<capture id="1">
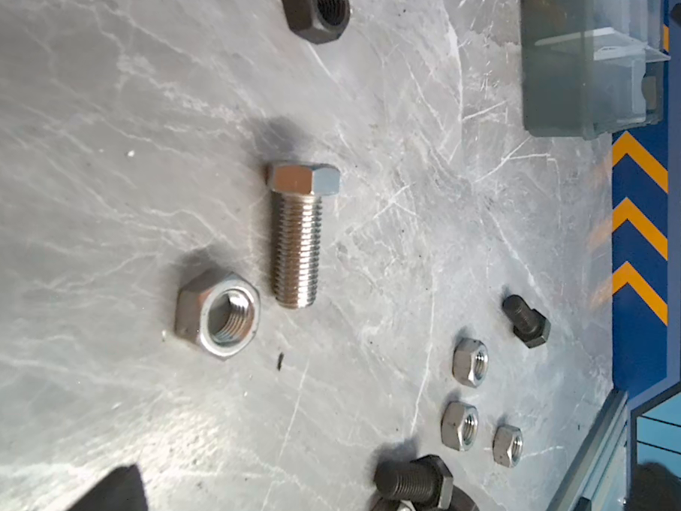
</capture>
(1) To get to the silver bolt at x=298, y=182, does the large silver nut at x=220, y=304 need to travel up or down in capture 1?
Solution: up
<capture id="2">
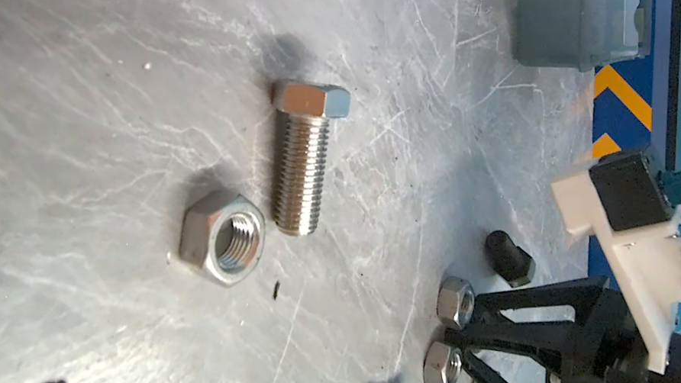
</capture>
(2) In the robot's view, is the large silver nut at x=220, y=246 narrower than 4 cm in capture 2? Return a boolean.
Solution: true
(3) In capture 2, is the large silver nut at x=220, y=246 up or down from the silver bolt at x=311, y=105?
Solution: down
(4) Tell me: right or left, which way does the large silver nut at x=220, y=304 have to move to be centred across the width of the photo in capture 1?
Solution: right
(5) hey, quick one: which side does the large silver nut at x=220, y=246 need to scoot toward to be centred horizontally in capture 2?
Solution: right
